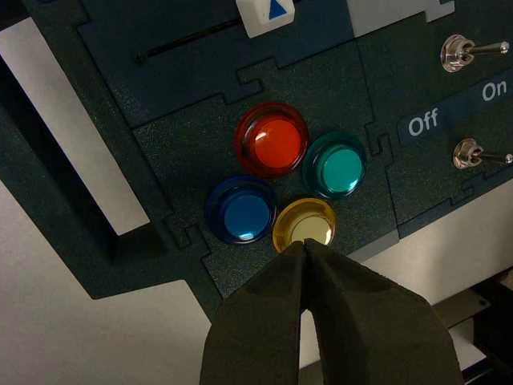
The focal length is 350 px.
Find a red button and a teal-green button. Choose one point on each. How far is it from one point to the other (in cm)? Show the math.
Red button: pixel (271, 134), depth ≈ 13.8 cm
Teal-green button: pixel (340, 164), depth ≈ 15.2 cm
Offset across the image ≈ 3.1 cm
Depth offset = 15.2 − 13.8 = 1.4 cm
Straight-line distance = √(offset across the image² + depth offset²) = √(3.1² + 1.4²) = 3.4 cm
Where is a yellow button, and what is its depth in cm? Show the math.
Pixel: (306, 220)
Edge pixels: (273, 228), (335, 218)
Apparent size = √((335 − 273)² + (228 − 218)²) = 63 px
Physical size ≈ 3.0 cm
Distance = focal length × physical size / apparent size = 350 × 3.0 / 63 = 16.7 cm
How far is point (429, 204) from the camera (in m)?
0.190
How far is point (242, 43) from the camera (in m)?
0.132
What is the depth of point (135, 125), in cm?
12.8
